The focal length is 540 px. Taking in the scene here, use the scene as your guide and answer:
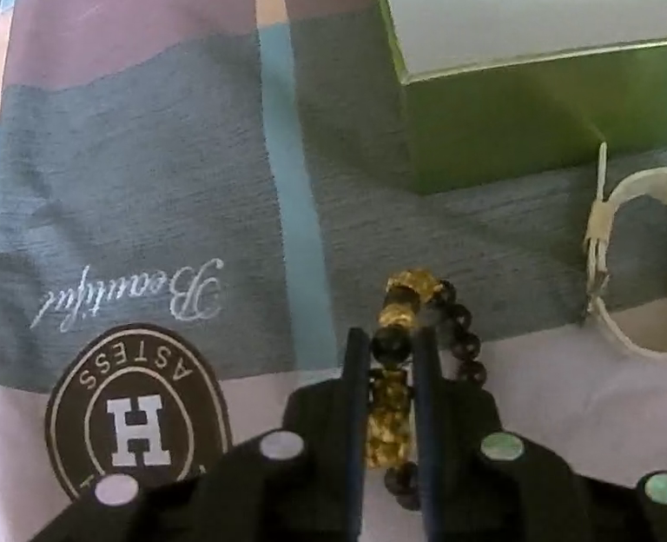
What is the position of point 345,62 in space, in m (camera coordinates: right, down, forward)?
(0.004, -0.087, 0.213)

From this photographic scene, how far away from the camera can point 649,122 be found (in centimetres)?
15.2

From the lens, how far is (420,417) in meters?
0.09

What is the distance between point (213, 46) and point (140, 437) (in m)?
0.17

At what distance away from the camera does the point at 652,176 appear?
0.15 metres

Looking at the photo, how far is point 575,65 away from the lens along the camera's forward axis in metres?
0.12

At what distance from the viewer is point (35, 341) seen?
0.20m

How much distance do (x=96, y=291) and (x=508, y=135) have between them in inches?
6.61

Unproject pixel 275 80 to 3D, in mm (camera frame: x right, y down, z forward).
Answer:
(-26, -81, 217)

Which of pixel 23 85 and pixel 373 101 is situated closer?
pixel 373 101

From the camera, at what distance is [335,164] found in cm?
20.0

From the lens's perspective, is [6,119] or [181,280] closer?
[181,280]

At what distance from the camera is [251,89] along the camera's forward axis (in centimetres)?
21.8

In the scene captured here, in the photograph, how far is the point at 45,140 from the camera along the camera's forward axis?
0.23m

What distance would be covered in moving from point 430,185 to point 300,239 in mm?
51

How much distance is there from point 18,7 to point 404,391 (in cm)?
34.0

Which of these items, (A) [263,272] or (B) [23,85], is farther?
(B) [23,85]

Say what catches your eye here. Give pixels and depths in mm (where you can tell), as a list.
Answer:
- open green box [647,108]: 143 mm
- black-and-gold bead bracelet [409,294]
